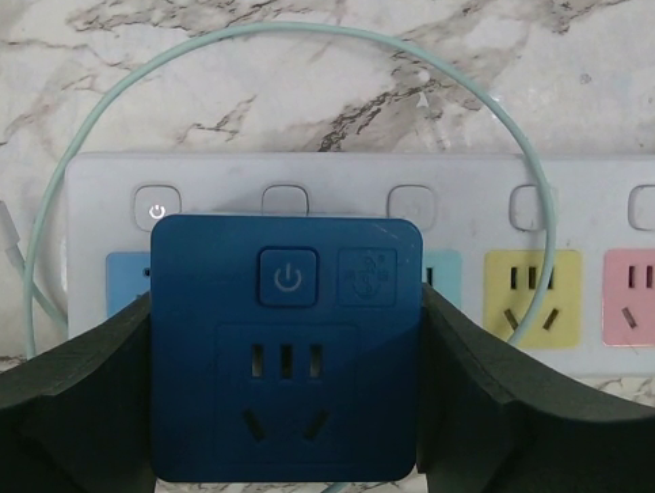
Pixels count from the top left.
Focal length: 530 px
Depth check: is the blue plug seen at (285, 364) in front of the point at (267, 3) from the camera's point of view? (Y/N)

Y

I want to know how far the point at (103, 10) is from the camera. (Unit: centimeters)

Estimated at 19.5 centimeters.

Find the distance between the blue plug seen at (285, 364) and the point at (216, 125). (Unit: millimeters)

116 millimeters or so.

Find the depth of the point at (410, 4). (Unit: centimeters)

20.2 centimeters from the camera.

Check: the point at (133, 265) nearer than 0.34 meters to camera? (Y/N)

Y

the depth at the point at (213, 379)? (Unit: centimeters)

It's roughly 11.3 centimeters from the lens.

